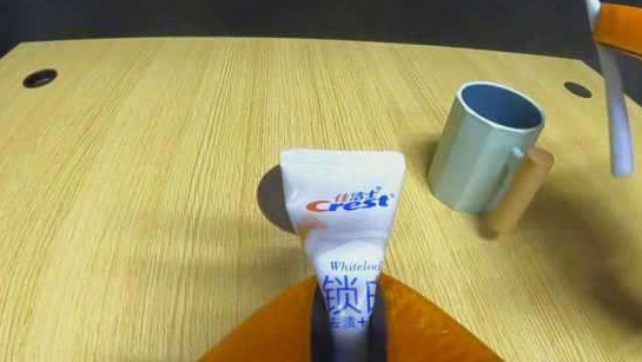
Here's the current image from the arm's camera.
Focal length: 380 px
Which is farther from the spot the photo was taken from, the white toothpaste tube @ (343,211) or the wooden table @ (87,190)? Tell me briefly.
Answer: the wooden table
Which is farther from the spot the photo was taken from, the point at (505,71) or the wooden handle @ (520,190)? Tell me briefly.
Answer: the point at (505,71)
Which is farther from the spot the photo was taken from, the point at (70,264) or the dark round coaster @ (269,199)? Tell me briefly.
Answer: the dark round coaster @ (269,199)
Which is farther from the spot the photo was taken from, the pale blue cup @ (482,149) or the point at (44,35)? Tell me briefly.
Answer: the point at (44,35)
